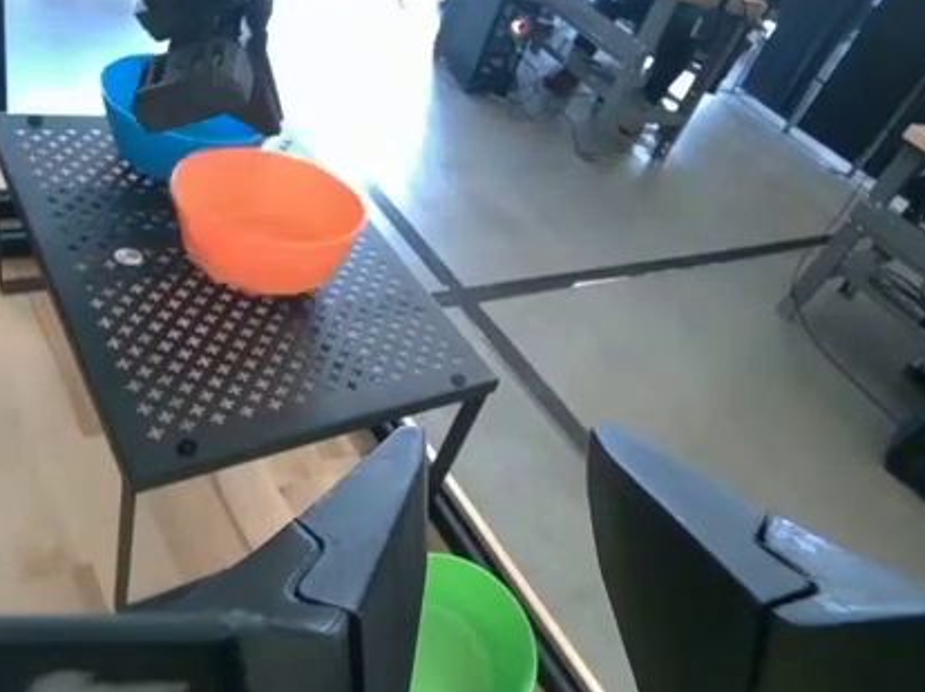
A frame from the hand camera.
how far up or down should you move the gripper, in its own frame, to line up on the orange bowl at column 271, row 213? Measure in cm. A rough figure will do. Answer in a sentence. The up/down move of the end effector in its own frame that lines it up with the orange bowl at column 271, row 213 is 4 centimetres down.
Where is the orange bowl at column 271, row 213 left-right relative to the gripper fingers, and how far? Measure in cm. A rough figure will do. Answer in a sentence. The side offset from the fingertips to the orange bowl at column 271, row 213 works out to 14 centimetres left.
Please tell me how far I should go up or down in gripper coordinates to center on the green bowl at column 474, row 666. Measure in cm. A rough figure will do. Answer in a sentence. In the tool frame, the vertical correction needed to align with the green bowl at column 474, row 666 is 31 centimetres down.
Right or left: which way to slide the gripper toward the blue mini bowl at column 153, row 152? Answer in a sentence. In the photo, the blue mini bowl at column 153, row 152 is found to the left of the gripper.
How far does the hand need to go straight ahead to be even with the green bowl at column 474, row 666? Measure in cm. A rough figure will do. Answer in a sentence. The axial distance from the jaws to the green bowl at column 474, row 666 is 28 centimetres.
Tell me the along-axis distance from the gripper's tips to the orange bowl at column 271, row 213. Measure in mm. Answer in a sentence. Depth-wise, along the approach, the orange bowl at column 271, row 213 lies in front of the fingers by 397 millimetres.
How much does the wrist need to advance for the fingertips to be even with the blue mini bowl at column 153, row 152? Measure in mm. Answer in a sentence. The approach depth from the fingertips to the blue mini bowl at column 153, row 152 is about 396 millimetres.
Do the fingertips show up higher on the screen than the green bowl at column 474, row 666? Yes.
